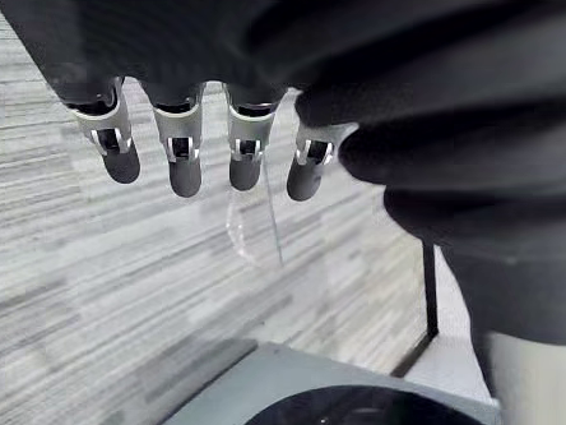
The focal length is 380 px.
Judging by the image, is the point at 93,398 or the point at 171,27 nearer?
the point at 171,27

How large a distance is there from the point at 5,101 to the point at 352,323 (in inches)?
42.88

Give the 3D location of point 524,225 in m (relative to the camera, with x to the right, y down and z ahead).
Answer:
(0.043, 0.002, 0.072)

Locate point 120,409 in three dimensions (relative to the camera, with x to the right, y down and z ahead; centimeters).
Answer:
(-30.8, 37.3, 69.3)

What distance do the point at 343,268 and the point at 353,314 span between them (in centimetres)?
17.2

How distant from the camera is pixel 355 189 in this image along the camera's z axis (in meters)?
1.255

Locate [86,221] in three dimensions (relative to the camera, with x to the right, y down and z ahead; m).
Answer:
(-0.343, 0.016, 0.653)

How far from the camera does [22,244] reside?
22.90 inches

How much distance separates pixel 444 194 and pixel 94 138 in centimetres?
12.4

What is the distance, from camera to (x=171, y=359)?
776mm

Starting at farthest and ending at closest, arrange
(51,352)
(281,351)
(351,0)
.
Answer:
(281,351) → (51,352) → (351,0)

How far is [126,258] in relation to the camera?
70.6 centimetres

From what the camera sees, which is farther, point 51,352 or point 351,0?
point 51,352

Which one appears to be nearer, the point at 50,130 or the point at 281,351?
the point at 50,130

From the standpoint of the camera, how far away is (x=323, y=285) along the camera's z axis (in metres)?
1.146

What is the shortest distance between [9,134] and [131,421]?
0.555m

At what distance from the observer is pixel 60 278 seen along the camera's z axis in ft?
2.040

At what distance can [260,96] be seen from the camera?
129 millimetres

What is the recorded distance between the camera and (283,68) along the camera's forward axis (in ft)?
0.247

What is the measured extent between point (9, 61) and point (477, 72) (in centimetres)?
70.1

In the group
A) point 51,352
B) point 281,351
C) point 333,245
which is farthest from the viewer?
point 333,245

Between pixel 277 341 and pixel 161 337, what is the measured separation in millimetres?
354

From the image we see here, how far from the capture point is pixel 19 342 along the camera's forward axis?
57.8cm
